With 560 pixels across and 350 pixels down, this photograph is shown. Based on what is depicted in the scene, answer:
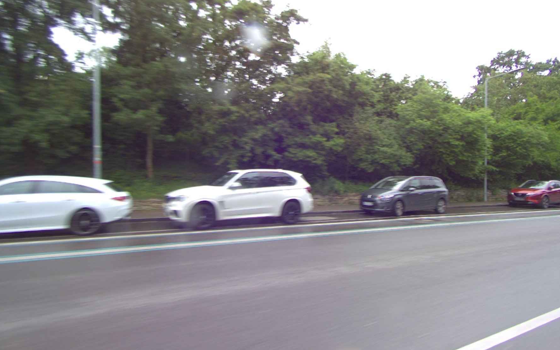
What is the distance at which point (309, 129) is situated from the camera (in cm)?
1620

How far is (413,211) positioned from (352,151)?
192 inches

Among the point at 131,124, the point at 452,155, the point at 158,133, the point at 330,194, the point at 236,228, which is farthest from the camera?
the point at 452,155

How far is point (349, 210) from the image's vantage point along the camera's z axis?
45.6 ft

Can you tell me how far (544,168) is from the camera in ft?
92.3

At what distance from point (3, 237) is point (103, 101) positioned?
29.5 feet

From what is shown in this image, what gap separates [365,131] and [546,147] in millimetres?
18059

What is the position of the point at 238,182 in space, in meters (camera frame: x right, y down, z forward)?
(-1.49, 0.25, 11.08)

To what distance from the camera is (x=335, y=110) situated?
1938cm

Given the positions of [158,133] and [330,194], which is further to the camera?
[330,194]

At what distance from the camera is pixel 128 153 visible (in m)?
14.3

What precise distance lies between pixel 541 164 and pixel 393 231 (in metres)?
25.9

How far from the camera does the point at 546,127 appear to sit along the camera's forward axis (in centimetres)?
2420

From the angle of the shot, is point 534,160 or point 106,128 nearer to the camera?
point 106,128

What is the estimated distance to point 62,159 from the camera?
548 inches

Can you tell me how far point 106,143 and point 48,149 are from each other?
271cm

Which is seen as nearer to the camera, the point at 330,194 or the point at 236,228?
the point at 236,228

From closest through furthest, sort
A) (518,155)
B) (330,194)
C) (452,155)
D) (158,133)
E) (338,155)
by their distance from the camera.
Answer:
(158,133), (330,194), (452,155), (338,155), (518,155)

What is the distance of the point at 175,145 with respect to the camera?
16.9 m

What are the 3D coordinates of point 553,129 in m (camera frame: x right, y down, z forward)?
(21.19, -3.40, 24.16)

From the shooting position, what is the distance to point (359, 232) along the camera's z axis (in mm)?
8493

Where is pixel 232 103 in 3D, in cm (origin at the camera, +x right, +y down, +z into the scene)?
(-233, -338, 1529)

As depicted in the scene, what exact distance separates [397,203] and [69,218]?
11.2m
